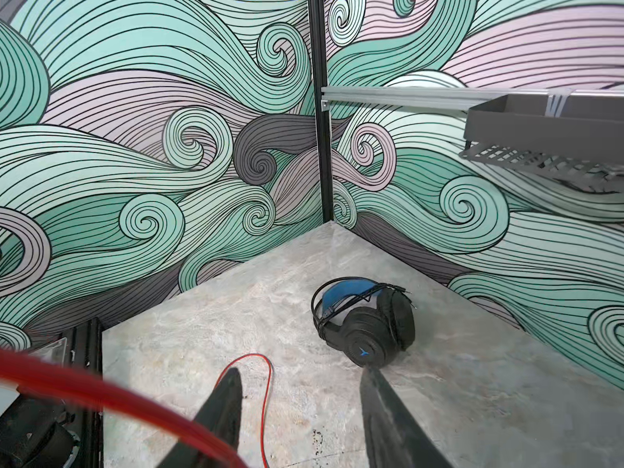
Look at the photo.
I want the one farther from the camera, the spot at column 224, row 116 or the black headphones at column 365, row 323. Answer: The spot at column 224, row 116 sits farther back.
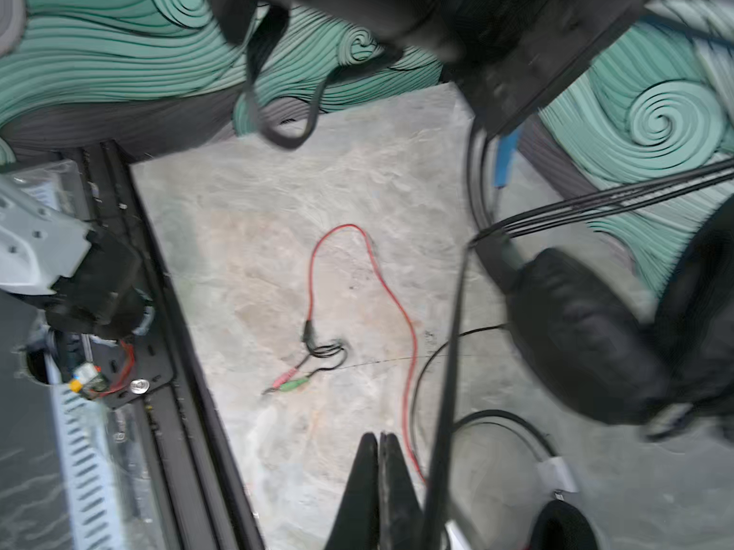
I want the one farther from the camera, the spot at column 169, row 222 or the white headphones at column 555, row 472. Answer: The spot at column 169, row 222 sits farther back.
